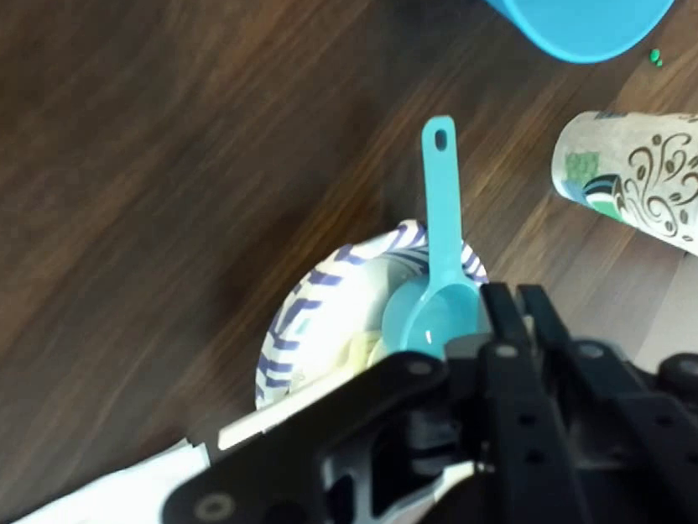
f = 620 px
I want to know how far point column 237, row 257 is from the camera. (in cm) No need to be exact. 30 centimeters.
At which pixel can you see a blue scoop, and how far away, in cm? column 441, row 206, 28 centimeters
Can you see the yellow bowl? No.
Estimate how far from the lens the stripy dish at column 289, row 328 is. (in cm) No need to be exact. 29 centimeters.
